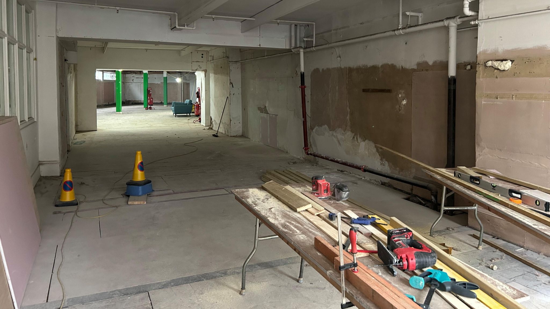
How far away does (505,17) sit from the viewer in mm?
3678

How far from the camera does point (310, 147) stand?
7.82 meters

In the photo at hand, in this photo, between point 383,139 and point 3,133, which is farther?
point 383,139

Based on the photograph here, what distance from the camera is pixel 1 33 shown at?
4.36m

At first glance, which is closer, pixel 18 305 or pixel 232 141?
pixel 18 305

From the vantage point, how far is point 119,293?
2.81 metres

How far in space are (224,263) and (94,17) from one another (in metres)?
4.82

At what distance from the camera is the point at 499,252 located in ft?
11.7

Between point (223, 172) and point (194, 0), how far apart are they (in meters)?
2.72

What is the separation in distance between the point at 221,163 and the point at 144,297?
4.92 meters

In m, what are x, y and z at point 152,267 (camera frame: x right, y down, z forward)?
(-0.98, 0.90, 3.23)

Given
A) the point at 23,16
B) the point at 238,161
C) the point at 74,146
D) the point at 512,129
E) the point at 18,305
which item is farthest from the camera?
the point at 74,146

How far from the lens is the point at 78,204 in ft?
16.0

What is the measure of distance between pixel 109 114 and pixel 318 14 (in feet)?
49.2

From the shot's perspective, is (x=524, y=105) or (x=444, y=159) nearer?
(x=524, y=105)

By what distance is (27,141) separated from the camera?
212 inches

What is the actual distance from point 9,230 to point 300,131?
5.97m

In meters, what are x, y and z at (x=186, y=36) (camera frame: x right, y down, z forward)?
(-1.51, -2.01, 6.90)

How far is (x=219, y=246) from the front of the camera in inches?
145

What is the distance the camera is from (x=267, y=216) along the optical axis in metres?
2.41

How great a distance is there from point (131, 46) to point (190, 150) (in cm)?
576

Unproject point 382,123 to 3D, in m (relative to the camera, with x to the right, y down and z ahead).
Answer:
(1.53, -0.44, 5.79)

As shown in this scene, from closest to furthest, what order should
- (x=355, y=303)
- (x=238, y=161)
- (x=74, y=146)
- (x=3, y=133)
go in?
(x=355, y=303)
(x=3, y=133)
(x=238, y=161)
(x=74, y=146)
